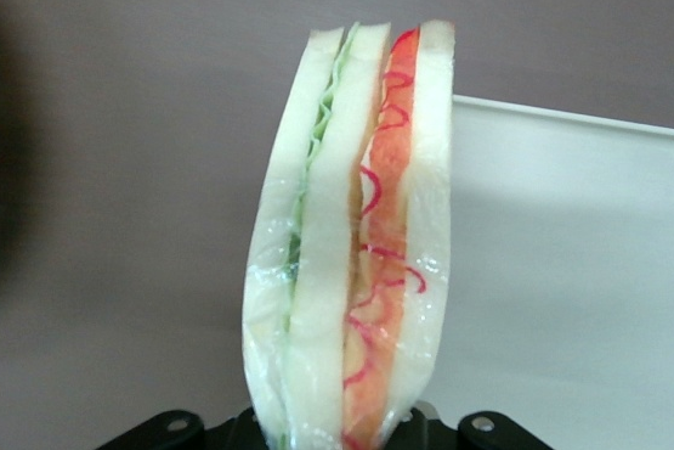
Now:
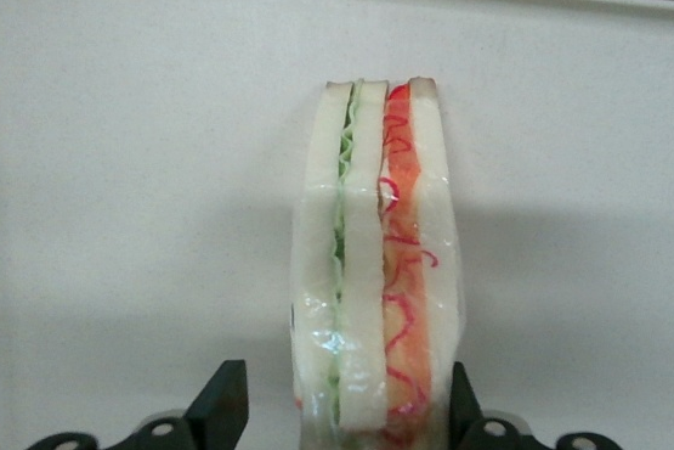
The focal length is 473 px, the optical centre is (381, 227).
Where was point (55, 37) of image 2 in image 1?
hidden
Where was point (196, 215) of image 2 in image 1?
[474, 288]
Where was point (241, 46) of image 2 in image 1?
[532, 170]
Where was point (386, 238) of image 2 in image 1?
moved
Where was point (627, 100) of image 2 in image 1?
out of view
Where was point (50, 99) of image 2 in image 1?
hidden
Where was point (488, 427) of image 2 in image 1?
on the gripper
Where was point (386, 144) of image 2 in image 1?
moved
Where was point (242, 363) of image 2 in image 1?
on the gripper
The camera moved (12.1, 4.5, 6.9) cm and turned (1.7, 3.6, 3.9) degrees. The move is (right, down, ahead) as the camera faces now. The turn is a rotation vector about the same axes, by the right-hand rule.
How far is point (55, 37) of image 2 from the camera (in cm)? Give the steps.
Match in image 1: hidden, so can't triangulate
Depth by eye ≈ 19.0 cm
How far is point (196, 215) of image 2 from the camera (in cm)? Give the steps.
Match in image 1: (474, 288)
Lens distortion: small
Corrected for the turn = (474, 288) rotated by (-1.7, -3.6, -3.9) degrees = (448, 296)
Disparity in x = 448 - 196 = 252 px
Pixels from centre = 448 - 381 = 67 px
Depth = (focal length · move right - pixels from centre · move ahead) / disparity = (473 · 12.1 - 67 · 6.9) / 252 = (5723.3 - 462.3) / 252 = 5261 / 252 = 20.9 cm
